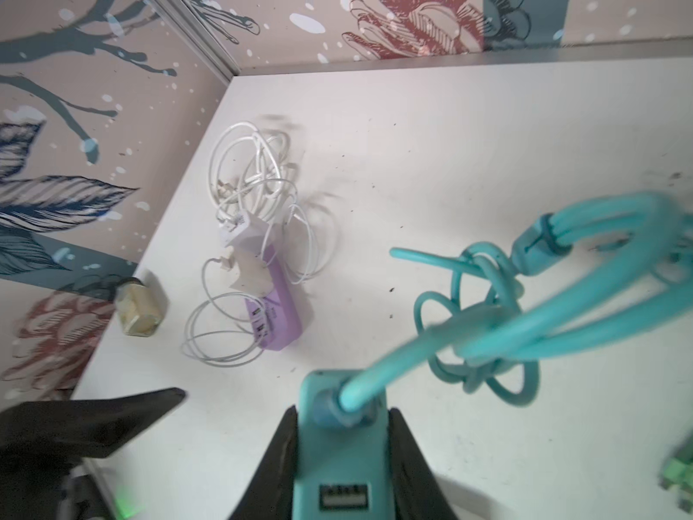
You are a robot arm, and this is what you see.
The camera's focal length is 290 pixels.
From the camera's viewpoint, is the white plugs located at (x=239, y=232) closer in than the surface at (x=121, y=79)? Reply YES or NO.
YES
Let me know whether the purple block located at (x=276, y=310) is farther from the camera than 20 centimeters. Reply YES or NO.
YES
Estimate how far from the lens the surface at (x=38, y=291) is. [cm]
52.0
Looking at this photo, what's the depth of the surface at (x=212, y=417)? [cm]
39.1
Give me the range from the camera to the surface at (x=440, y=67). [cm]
39.5
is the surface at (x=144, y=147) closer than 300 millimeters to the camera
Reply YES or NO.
NO
